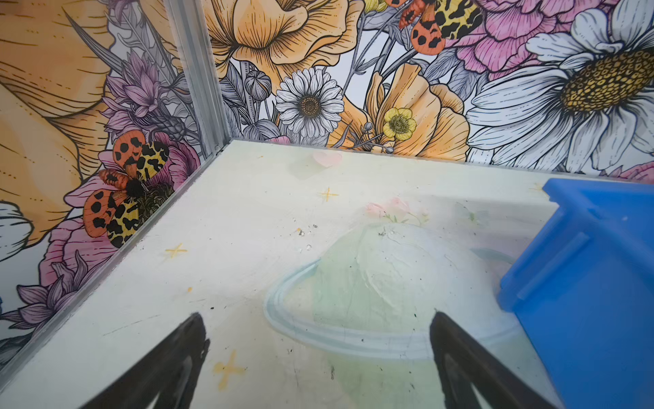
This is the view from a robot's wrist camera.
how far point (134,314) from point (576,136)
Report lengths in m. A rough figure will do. Roughly 0.65 meters in a straight line.
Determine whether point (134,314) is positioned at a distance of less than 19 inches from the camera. yep
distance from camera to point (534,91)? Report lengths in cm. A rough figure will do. The depth is 36 centimeters.
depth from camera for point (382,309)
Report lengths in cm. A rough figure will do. That's 21 centimeters.
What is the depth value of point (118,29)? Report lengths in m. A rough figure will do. Estimated at 0.27 meters.
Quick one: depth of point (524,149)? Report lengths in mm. 410 millimeters from the camera.
